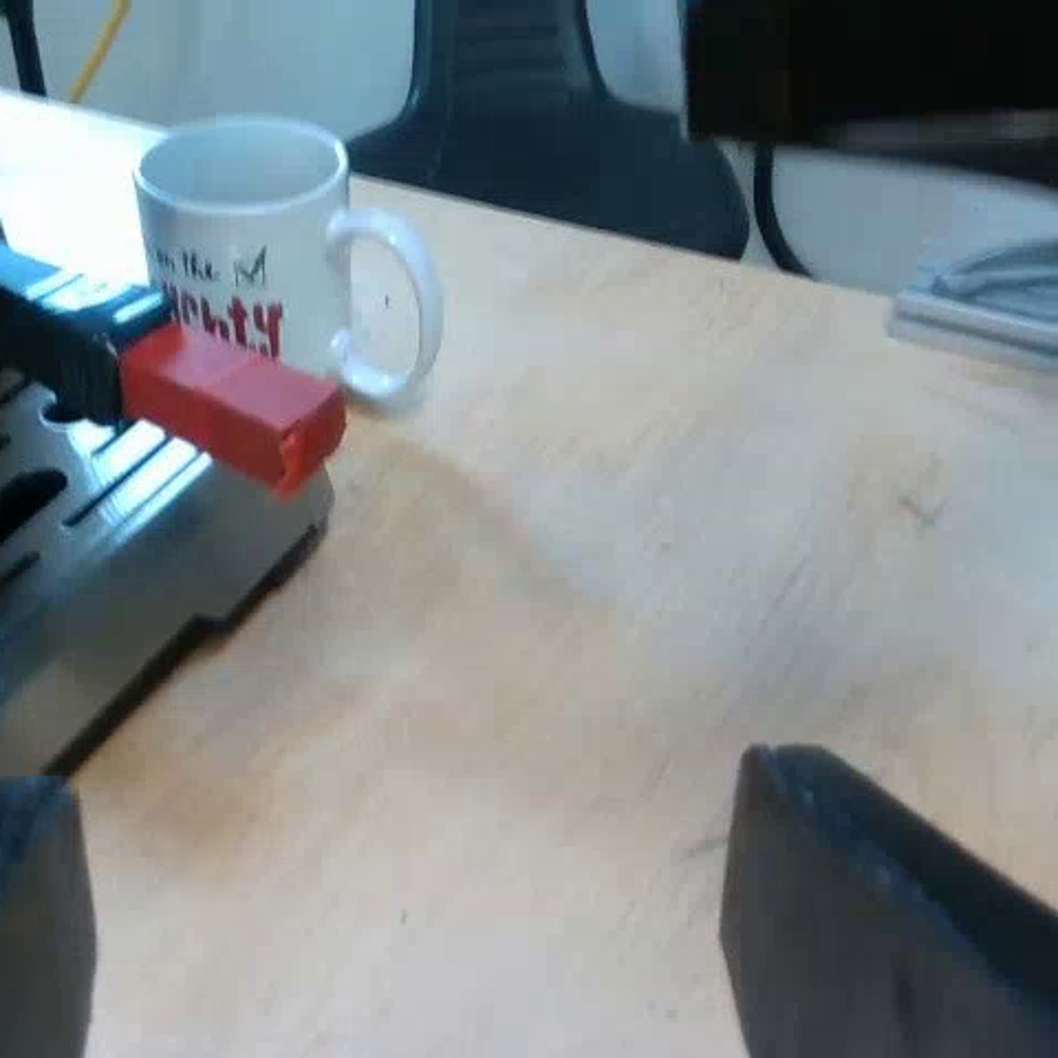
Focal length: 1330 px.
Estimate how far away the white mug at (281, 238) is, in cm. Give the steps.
Actual size ≈ 12.3 cm
Endpoints: (134, 176), (441, 305)
Size in the image = √((441 − 134)² + (305 − 176)²) = 333 px
Distance = focal length × actual size ÷ size in the image = 1330 × 12.3 ÷ 333 = 49.1 cm
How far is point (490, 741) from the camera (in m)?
0.409
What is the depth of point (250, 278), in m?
0.492
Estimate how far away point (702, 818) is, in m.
0.386
